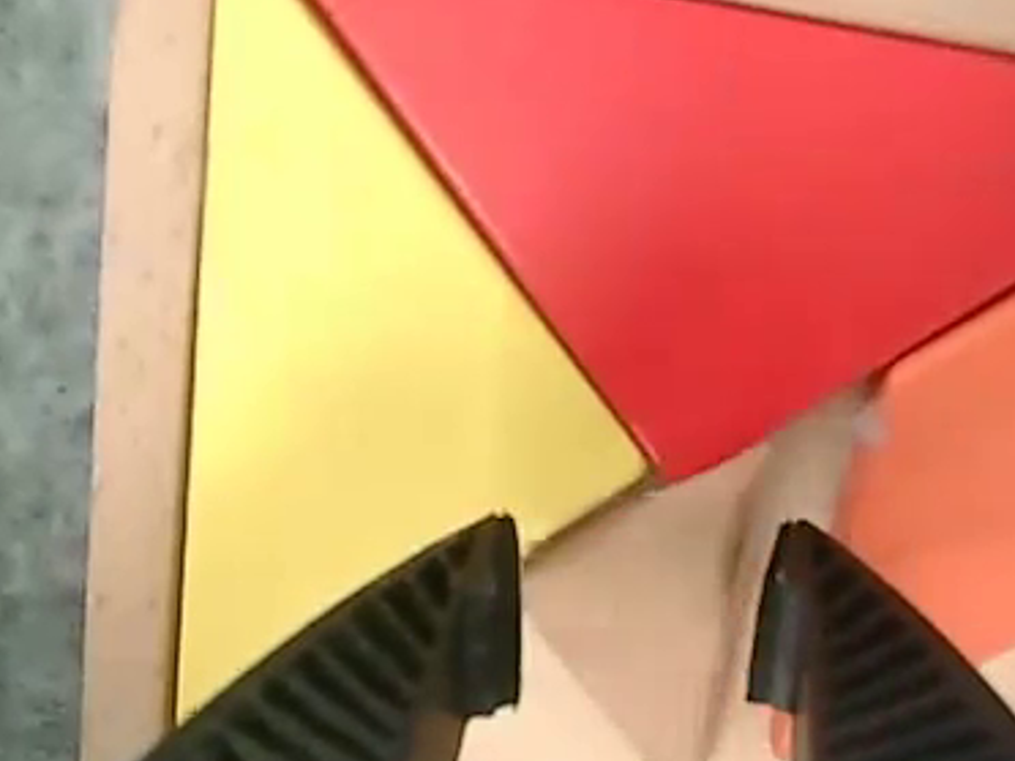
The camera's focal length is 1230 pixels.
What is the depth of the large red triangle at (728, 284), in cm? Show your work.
Real size: about 4.8 cm
Endpoints: (695, 469), (778, 16)
Size in the image = sqrt((778 - 695)^2 + (469 - 16)^2) = 461 px
Depth = focal length * real size / size in the image = 1230 * 4.8 / 461 = 12.8 cm
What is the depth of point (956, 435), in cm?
13.1
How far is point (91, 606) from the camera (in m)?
0.147
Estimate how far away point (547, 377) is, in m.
0.134
